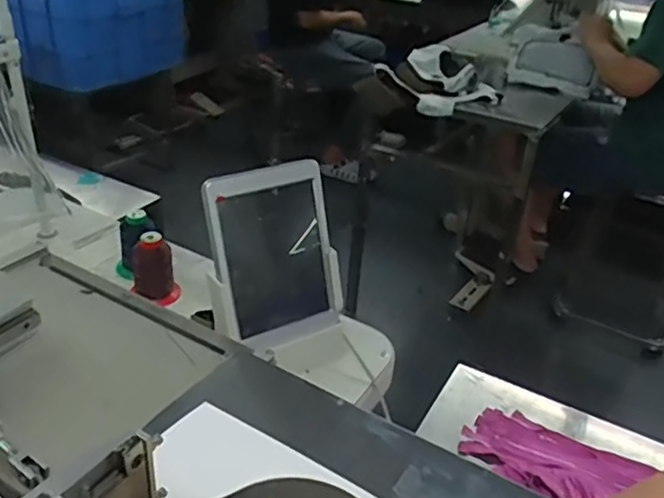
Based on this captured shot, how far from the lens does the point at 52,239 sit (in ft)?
3.445

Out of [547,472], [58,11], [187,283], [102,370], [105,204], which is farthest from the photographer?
[58,11]

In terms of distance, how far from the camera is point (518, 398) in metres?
1.000

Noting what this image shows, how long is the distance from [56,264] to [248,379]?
32.1 cm

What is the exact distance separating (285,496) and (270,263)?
1.070 feet

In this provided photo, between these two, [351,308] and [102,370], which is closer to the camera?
[102,370]

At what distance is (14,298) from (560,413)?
0.765 meters

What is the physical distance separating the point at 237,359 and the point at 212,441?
0.334 ft

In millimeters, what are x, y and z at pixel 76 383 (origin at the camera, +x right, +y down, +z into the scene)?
(-238, 125, 603)

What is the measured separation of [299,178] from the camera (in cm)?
75.9

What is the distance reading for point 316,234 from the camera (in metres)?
0.791

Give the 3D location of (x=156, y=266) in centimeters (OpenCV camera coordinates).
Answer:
(-24.5, 2.4, 90.5)

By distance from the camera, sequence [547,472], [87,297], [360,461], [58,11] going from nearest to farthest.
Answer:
[360,461], [87,297], [547,472], [58,11]

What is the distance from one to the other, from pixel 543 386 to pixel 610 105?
110.5cm

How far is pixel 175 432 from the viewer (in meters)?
0.539

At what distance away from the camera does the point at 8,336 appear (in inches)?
22.58

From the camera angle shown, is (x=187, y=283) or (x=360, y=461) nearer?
(x=360, y=461)

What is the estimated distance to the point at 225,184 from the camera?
71.4 centimetres

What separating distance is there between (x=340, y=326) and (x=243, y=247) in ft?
0.567

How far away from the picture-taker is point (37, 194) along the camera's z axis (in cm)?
102.7

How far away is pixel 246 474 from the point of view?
517mm

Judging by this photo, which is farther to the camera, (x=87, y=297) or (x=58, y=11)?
(x=58, y=11)

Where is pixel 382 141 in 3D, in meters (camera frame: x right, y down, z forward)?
(0.170, -0.358, 2.162)
